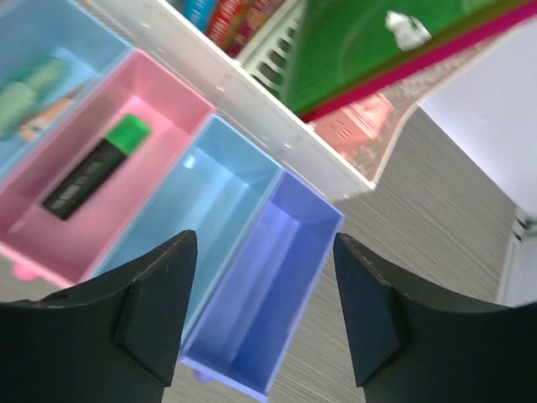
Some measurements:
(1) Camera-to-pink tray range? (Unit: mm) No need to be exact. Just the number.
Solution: 259
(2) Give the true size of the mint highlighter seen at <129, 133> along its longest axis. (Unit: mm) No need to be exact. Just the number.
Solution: 104
